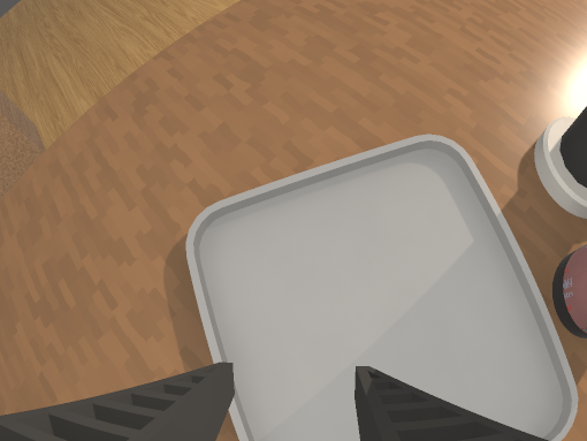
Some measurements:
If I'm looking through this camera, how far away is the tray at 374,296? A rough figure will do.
22 cm
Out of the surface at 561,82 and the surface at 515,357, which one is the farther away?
the surface at 561,82
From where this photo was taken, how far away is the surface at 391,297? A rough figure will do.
22 cm
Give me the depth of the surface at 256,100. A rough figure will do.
29 cm
